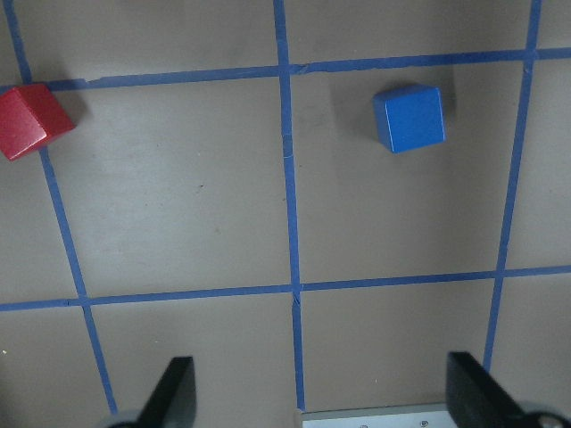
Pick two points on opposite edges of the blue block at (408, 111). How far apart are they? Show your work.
Real size ≈ 5.8 cm
Endpoints: (404, 87), (414, 148)
Apparent size = √((414 - 404)² + (148 - 87)²) = 62 px
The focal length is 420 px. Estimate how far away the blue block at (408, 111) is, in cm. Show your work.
Distance = focal length · real size / apparent size = 420 · 5.8 / 62 = 39.3 cm
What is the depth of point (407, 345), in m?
0.514
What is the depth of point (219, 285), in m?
0.478
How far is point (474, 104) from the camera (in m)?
0.413
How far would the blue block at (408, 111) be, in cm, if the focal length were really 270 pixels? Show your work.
Distance = focal length · real size / apparent size = 270 · 5.8 / 62 = 25.3 cm
